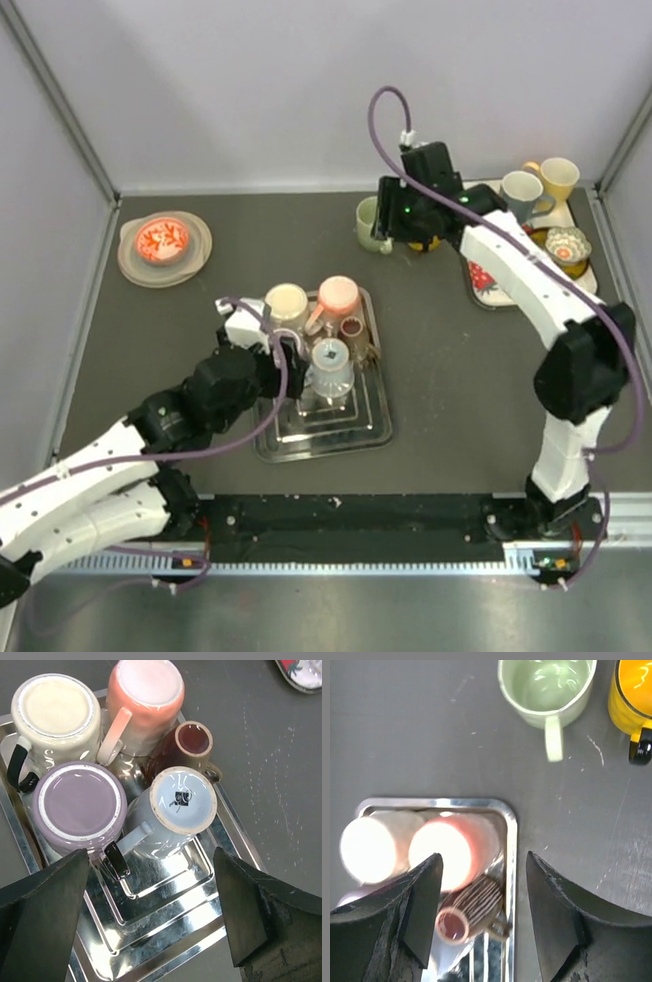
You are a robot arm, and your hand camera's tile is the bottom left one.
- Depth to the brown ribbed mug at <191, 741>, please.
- 10.7in
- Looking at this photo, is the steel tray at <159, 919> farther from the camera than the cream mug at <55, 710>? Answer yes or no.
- yes
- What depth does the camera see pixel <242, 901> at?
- 4.1in
